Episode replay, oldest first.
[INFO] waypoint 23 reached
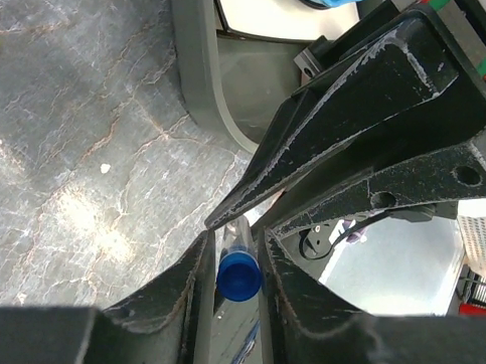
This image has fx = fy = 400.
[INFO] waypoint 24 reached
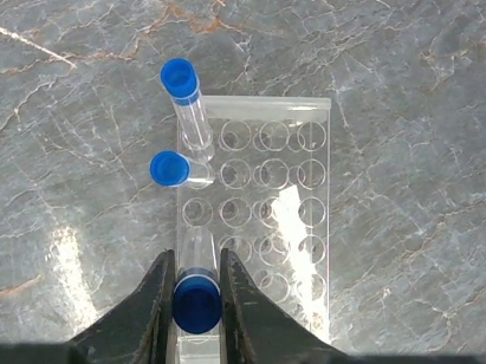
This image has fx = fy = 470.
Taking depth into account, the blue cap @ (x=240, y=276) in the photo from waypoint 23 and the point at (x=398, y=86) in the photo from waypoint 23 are 7 centimetres apart.
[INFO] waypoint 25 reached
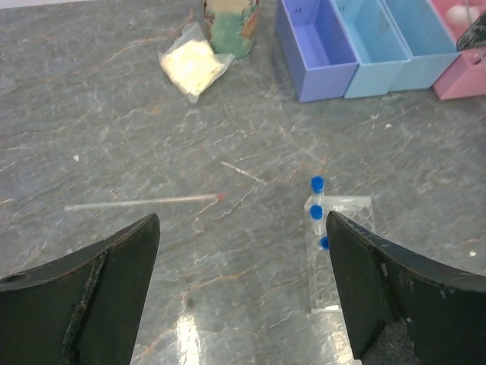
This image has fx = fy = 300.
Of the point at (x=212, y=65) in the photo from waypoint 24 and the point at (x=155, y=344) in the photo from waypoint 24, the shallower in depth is the point at (x=155, y=344) in the photo from waypoint 24.
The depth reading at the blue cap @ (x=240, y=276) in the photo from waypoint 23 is 12 centimetres.
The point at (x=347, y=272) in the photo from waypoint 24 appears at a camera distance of 27 centimetres.
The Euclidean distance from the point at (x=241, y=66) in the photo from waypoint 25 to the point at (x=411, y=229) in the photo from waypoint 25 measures 35 centimetres.
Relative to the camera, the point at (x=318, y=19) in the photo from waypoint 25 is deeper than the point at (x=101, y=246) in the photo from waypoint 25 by 40 centimetres.
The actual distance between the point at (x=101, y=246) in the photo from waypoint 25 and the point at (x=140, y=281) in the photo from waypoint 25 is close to 3 centimetres.
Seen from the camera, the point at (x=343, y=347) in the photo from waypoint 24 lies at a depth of 27 centimetres.
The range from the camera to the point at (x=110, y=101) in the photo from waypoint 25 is 46 centimetres.
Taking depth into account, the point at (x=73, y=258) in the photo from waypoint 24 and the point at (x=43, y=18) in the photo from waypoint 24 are 13 centimetres apart.
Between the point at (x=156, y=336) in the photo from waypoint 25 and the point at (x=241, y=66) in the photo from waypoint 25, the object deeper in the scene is the point at (x=241, y=66) in the photo from waypoint 25.
